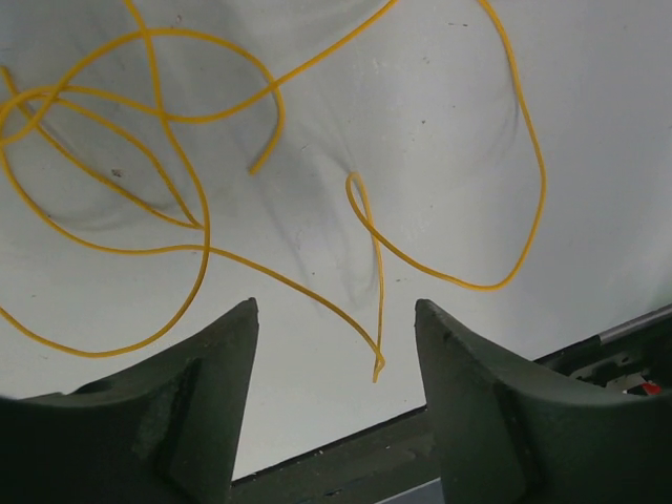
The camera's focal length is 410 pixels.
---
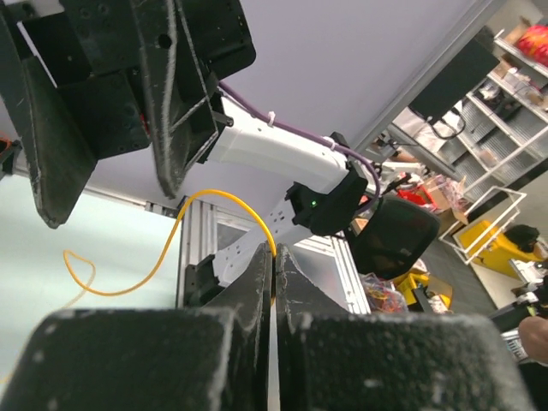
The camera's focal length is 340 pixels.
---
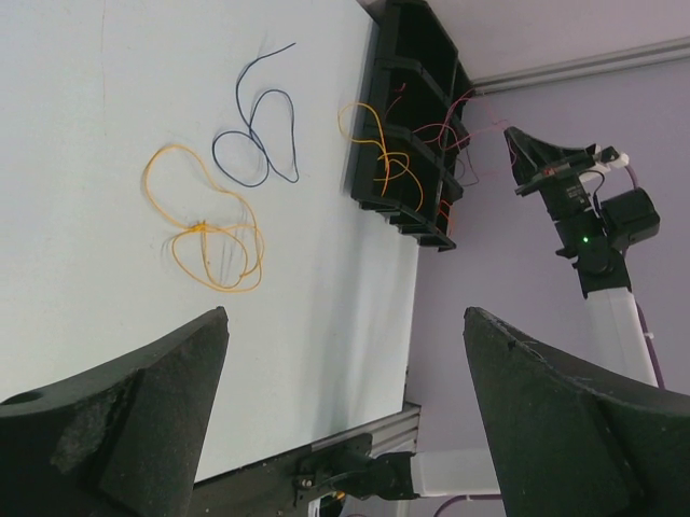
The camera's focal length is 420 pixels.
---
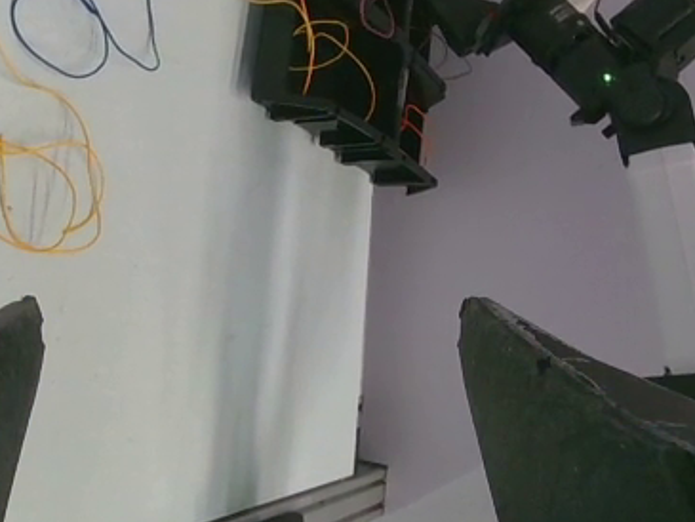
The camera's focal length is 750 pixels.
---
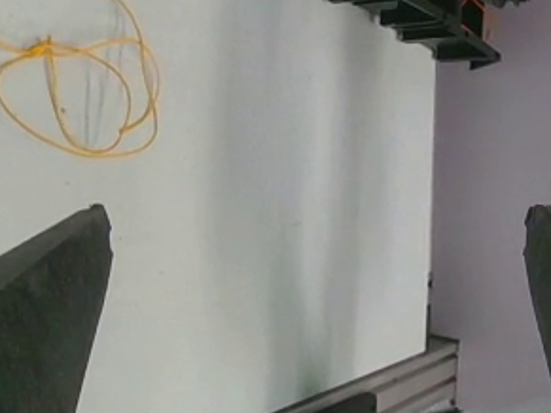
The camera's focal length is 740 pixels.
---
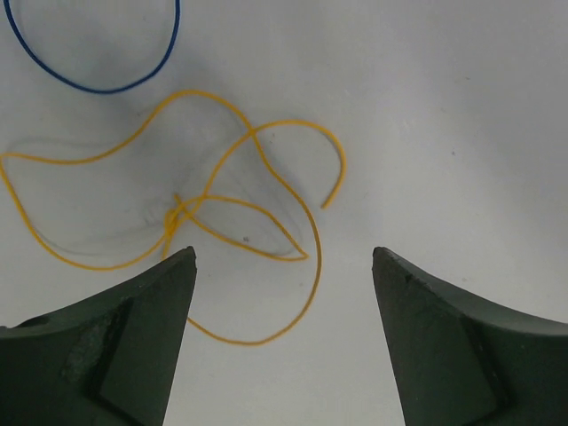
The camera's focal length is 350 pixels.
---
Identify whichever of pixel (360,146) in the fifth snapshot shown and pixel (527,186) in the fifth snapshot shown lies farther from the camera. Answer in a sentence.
Between pixel (527,186) in the fifth snapshot shown and pixel (360,146) in the fifth snapshot shown, the one that lies farther from the camera is pixel (527,186) in the fifth snapshot shown.
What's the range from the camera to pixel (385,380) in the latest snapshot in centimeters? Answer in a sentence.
The distance between the lens and pixel (385,380) in the latest snapshot is 25.8 cm.
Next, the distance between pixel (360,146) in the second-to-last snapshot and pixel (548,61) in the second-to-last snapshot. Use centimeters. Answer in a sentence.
The distance separating pixel (360,146) in the second-to-last snapshot and pixel (548,61) in the second-to-last snapshot is roughly 29.7 cm.
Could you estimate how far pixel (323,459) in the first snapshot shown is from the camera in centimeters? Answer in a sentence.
From the lens, pixel (323,459) in the first snapshot shown is about 32.4 cm away.
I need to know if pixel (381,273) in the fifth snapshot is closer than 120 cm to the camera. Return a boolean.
true
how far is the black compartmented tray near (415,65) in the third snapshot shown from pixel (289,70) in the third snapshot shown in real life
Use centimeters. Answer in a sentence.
The distance of pixel (289,70) in the third snapshot shown from the black compartmented tray near (415,65) in the third snapshot shown is about 24.1 cm.
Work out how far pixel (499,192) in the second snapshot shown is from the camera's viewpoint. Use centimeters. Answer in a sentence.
Pixel (499,192) in the second snapshot shown is at a depth of 369.8 cm.
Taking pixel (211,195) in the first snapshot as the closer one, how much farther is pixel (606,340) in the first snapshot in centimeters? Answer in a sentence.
The depth gap between pixel (211,195) in the first snapshot and the farther pixel (606,340) in the first snapshot is 14.2 cm.
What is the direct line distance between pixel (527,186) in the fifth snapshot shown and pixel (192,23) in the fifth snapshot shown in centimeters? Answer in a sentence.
Measured point to point, pixel (527,186) in the fifth snapshot shown and pixel (192,23) in the fifth snapshot shown are 52.2 cm apart.
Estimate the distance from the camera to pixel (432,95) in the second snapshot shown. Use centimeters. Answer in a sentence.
The distance from the camera to pixel (432,95) in the second snapshot shown is 84.0 cm.
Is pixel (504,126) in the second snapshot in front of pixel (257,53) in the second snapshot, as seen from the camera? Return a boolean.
false
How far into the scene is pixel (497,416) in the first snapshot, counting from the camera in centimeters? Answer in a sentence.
The scene depth at pixel (497,416) in the first snapshot is 7.4 cm.
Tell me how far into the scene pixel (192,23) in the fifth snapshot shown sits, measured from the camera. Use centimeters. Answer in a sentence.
From where the picture was taken, pixel (192,23) in the fifth snapshot shown is about 55.5 cm away.
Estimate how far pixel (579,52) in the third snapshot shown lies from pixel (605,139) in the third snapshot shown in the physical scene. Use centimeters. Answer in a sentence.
Going straight from pixel (605,139) in the third snapshot shown to pixel (579,52) in the third snapshot shown covers 17.5 cm.
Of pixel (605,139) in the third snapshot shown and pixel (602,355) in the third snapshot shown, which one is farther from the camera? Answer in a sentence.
Of the two, pixel (602,355) in the third snapshot shown and pixel (605,139) in the third snapshot shown, the farther is pixel (605,139) in the third snapshot shown.
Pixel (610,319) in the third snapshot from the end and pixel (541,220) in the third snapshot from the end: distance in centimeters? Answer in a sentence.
distance from pixel (610,319) in the third snapshot from the end to pixel (541,220) in the third snapshot from the end is roughly 13.5 cm
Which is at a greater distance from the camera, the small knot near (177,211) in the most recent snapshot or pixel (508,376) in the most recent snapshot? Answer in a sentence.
Given the small knot near (177,211) in the most recent snapshot and pixel (508,376) in the most recent snapshot, the farther one from the lens is the small knot near (177,211) in the most recent snapshot.
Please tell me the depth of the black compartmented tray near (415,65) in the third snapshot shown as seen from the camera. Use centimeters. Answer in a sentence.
Relative to the camera, the black compartmented tray near (415,65) in the third snapshot shown sits at a depth of 69.1 cm.
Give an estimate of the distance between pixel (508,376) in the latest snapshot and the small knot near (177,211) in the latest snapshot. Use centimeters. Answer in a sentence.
The direct distance between pixel (508,376) in the latest snapshot and the small knot near (177,211) in the latest snapshot works out to 16.8 cm.
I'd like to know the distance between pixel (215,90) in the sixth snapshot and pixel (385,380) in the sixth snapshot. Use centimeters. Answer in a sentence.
distance from pixel (215,90) in the sixth snapshot to pixel (385,380) in the sixth snapshot is roughly 23.2 cm
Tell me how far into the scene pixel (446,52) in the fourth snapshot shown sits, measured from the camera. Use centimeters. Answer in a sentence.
Pixel (446,52) in the fourth snapshot shown sits 97.8 cm from the camera.
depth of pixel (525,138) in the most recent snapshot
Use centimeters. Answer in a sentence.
Measured from the camera, pixel (525,138) in the most recent snapshot is 19.2 cm away.
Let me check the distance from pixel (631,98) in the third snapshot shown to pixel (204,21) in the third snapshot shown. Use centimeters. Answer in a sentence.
Taking depth into account, pixel (631,98) in the third snapshot shown and pixel (204,21) in the third snapshot shown are 77.1 cm apart.
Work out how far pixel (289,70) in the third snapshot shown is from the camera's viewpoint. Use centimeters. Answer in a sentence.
Pixel (289,70) in the third snapshot shown is at a depth of 55.9 cm.
